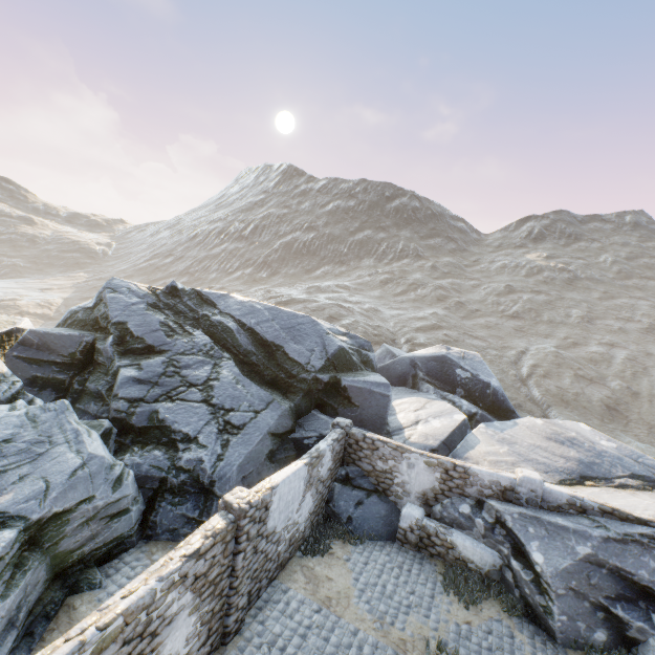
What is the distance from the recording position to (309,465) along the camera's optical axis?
1011cm

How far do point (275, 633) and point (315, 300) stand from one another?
3915cm

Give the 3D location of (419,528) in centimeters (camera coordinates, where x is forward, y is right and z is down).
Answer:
(1105, 305, 665)

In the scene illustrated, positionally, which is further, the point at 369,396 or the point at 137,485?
the point at 369,396

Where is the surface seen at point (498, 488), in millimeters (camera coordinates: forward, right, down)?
(10931, 5576, 5274)

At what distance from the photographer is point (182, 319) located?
1595 cm

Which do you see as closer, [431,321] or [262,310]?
[262,310]

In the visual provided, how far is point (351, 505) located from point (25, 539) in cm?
885

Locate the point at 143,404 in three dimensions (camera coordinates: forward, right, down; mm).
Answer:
(11588, -6376, 2658)

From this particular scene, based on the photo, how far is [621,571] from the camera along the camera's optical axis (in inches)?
353

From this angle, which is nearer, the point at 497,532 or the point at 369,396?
the point at 497,532

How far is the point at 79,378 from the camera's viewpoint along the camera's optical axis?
1440cm

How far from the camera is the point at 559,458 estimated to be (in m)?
14.3

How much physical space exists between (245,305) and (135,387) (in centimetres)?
662

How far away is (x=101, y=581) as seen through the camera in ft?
27.5

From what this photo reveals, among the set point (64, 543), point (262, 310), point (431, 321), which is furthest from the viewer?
point (431, 321)

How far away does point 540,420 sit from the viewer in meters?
17.0

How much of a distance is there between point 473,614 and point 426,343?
101ft

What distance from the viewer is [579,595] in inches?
348

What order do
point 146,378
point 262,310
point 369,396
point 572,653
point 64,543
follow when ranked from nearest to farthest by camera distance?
point 64,543
point 572,653
point 146,378
point 369,396
point 262,310

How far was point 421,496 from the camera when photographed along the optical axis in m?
11.8

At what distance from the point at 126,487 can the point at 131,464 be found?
1.45 meters

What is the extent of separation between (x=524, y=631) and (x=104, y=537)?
37.1 ft
